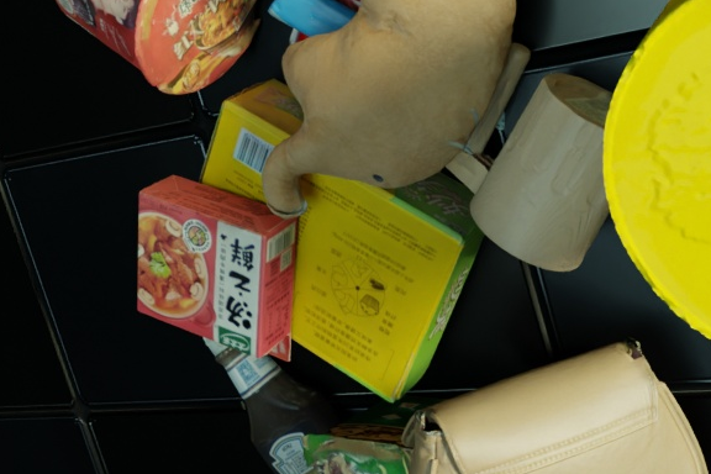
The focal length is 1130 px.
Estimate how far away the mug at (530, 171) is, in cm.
75.2
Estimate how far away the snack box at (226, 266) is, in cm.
83.8
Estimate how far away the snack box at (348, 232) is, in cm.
85.1
